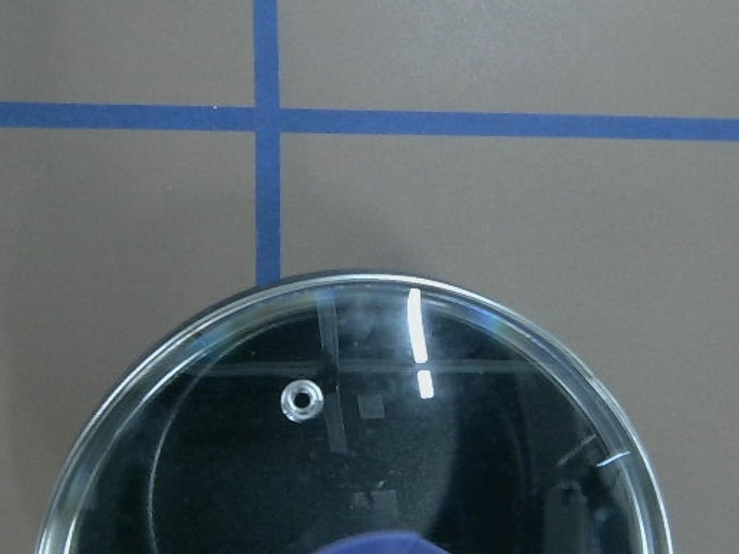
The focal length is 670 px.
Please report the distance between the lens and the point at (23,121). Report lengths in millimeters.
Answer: 265
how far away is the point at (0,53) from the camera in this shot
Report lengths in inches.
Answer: 10.4
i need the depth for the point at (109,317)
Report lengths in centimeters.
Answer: 26.5
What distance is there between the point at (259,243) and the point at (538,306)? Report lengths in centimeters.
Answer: 12.1
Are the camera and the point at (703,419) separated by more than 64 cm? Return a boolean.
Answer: False
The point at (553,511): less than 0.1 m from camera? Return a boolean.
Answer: False
